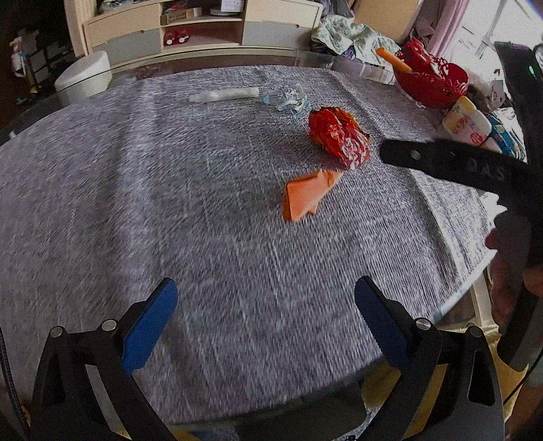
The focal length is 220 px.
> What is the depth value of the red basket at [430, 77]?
around 29 centimeters
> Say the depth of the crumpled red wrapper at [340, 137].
around 19 centimeters
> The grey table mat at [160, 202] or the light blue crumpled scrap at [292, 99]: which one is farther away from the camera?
the light blue crumpled scrap
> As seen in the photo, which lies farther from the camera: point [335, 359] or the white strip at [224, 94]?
the white strip at [224, 94]
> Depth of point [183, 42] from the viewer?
around 96 centimeters
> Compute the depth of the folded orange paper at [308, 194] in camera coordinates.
around 16 centimeters
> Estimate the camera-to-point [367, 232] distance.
around 18 centimeters
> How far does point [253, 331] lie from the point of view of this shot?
around 13 centimeters
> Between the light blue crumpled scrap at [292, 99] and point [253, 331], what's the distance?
around 24 centimeters
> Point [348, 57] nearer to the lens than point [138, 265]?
no
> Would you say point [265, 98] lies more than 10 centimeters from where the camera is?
yes
